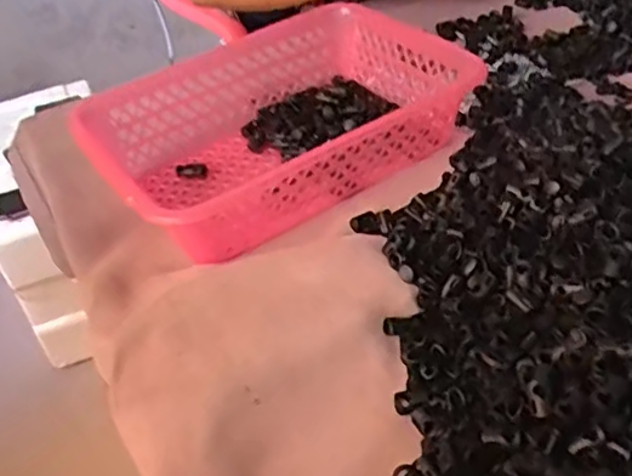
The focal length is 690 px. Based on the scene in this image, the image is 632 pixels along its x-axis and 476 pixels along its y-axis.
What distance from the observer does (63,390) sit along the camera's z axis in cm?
116.8

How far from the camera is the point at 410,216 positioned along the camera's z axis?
0.51 metres

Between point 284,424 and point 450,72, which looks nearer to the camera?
point 284,424

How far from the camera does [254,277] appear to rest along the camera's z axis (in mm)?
475

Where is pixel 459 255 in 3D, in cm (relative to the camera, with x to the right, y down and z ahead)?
(9.6, 1.2, 46.8)

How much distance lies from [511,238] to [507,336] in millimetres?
74

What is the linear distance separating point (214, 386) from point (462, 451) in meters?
0.15

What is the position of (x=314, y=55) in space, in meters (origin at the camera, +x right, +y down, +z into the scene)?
(-0.001, -0.183, 0.695)

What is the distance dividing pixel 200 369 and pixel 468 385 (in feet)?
0.53

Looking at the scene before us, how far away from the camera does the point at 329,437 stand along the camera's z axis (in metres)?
0.40

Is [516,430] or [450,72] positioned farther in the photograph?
[450,72]

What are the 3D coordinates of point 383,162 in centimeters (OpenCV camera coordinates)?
(5.6, -6.2, 56.7)

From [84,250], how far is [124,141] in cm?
11.1

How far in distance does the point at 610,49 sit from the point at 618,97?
0.259 feet

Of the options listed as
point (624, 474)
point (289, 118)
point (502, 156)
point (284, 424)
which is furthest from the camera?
point (289, 118)

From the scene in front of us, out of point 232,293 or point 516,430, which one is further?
point 232,293

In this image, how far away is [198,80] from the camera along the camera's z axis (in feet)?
2.07

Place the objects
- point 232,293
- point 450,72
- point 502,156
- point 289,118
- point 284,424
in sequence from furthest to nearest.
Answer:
1. point 289,118
2. point 450,72
3. point 502,156
4. point 232,293
5. point 284,424

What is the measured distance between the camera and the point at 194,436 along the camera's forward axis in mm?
402

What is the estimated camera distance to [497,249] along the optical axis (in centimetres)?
45.3

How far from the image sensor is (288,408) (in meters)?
0.41

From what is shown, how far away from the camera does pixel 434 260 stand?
46.9 cm

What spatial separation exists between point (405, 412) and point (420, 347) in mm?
41
